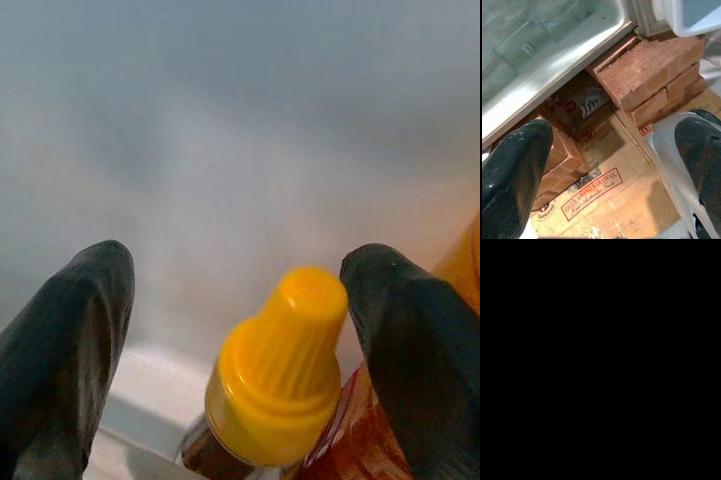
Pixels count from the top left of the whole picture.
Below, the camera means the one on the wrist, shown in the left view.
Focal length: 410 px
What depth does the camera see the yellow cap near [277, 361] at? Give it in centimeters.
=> 7.7 cm.
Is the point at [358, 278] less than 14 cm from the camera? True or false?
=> True.
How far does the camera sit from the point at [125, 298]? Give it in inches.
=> 3.4 in.
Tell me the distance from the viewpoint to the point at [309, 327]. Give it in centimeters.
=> 7.5 cm.
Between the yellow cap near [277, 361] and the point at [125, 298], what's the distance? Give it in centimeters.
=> 3.5 cm.
